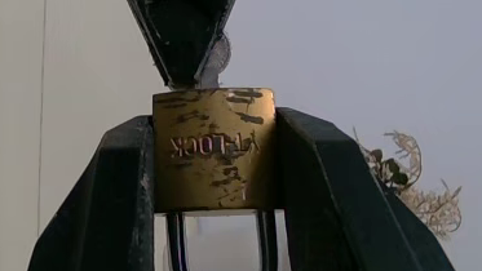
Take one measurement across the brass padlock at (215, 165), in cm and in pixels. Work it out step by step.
Real size: about 2.2 cm
Edge pixels: (213, 88), (217, 209)
Apparent size = sqrt((217 - 213)^2 + (209 - 88)^2) = 121 px
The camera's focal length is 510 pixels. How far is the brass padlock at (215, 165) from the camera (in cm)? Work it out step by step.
Depth = focal length * real size / apparent size = 510 * 2.2 / 121 = 9.3 cm
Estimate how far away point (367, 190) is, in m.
0.07
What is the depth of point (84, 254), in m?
0.06
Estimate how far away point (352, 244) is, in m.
0.06
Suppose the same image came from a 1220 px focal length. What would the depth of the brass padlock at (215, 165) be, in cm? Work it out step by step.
Depth = focal length * real size / apparent size = 1220 * 2.2 / 121 = 22.2 cm
